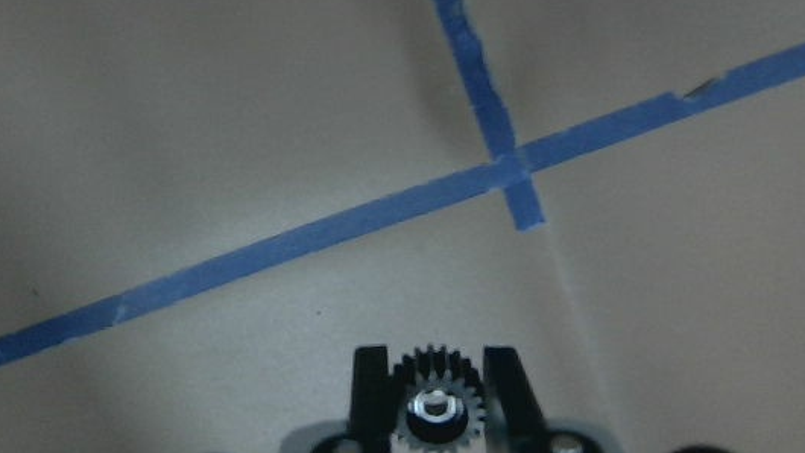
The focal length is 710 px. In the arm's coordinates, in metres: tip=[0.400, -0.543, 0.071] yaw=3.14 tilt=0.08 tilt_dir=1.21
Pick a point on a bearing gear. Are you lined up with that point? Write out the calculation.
Bearing gear: at (442, 402)
Spot straight below the gripper: (434, 391)
Offset right in the image ≈ 0.002 m
Offset up in the image ≈ -0.002 m
Image right, in the arm's axes = (cos(yaw), sin(yaw)) = (cos(3.14), sin(3.14)) = (-1.000, 0.002)
Image up, in the arm's axes = (-sin(yaw), cos(yaw)) = (-0.002, -1.000)
Move = offset right * image right + offset up * image up = 0.002 * (-1.000, 0.002) + (-0.002) * (-0.002, -1.000) = (-0.002, 0.002) m
New position = tip + move = (0.400, -0.543) + (-0.002, 0.002) = (0.398, -0.541) m
Length of the move = sqrt((-0.002)^2 + 0.002^2) = 0.003 m
Lined up (within 0.02 m)? 0.003 < 0.02, so yes
